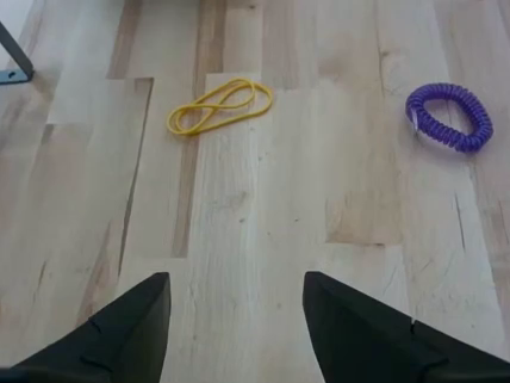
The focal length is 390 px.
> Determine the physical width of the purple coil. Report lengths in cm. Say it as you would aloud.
Five centimetres
